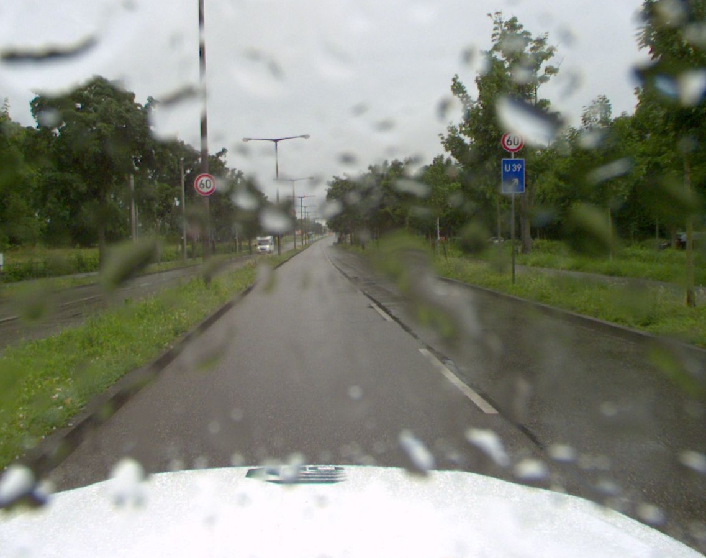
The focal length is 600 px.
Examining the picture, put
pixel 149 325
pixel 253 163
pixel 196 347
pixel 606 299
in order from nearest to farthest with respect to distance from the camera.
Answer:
1. pixel 196 347
2. pixel 149 325
3. pixel 606 299
4. pixel 253 163

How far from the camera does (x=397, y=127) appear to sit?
16920 millimetres

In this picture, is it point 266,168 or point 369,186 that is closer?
point 266,168

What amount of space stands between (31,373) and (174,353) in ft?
6.78

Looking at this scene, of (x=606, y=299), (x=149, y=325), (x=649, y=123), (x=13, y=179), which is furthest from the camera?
(x=13, y=179)

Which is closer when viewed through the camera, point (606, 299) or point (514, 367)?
point (514, 367)

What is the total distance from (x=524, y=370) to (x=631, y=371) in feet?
3.52

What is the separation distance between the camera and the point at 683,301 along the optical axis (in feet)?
35.3

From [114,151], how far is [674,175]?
74.9 ft

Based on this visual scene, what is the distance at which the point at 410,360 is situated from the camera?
7.70m

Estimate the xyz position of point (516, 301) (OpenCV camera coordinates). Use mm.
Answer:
(3720, 479, 14752)

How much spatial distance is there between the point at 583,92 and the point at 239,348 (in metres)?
11.9

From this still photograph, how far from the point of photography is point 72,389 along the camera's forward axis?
5.20m

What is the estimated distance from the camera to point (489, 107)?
19.2m

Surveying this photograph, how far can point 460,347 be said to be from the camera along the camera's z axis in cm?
858

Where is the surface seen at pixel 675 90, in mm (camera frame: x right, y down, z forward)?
(5130, -3045, 10233)

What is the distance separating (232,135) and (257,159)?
962mm

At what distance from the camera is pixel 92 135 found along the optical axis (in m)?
26.4

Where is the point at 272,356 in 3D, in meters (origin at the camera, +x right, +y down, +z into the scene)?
(-1.09, 0.98, 7.78)

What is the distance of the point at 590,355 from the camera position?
26.6ft

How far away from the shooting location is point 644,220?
62.7 metres

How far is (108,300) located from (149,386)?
424 cm

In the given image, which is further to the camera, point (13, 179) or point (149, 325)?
point (13, 179)
